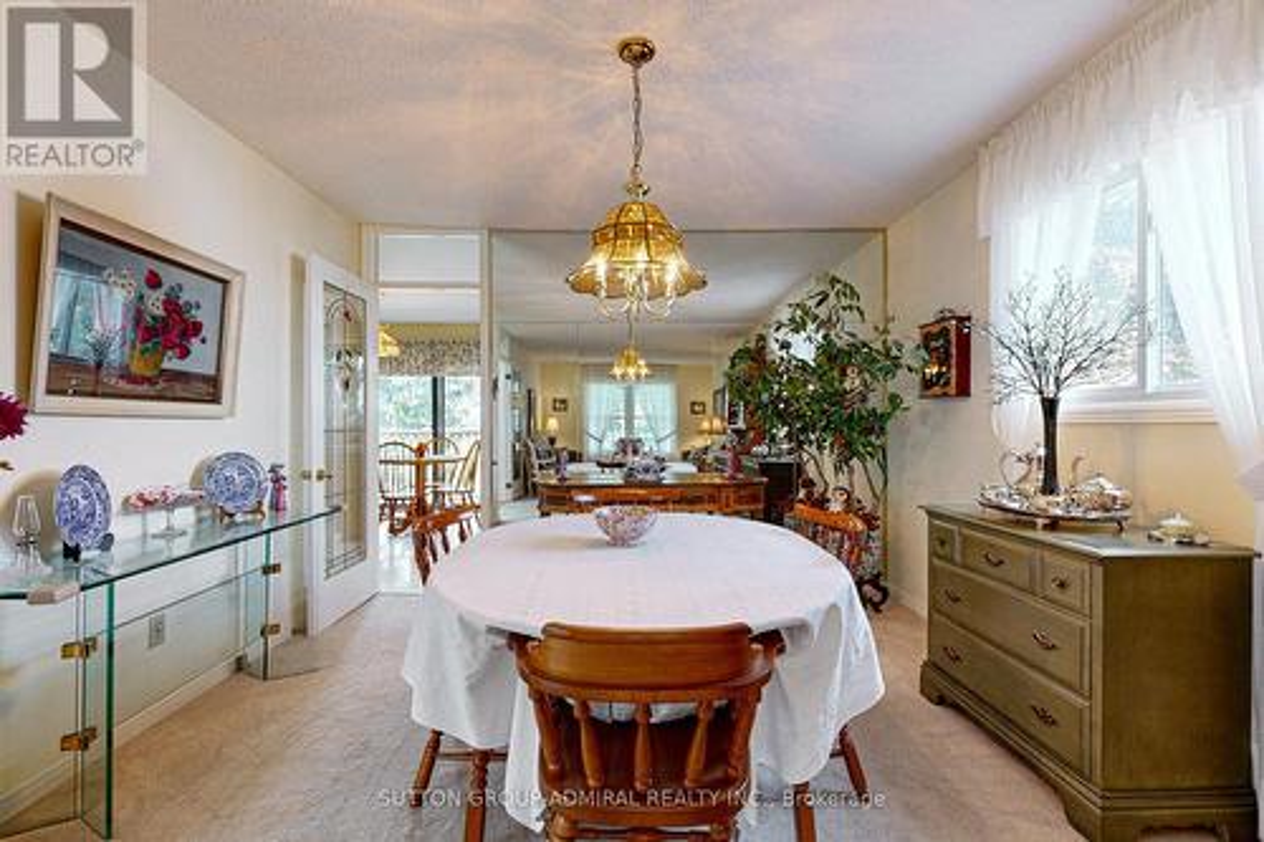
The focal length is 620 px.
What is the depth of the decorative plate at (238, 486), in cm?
274.4
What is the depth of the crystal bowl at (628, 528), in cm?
211.9
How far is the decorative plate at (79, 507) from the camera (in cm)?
195.6
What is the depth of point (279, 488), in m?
3.104
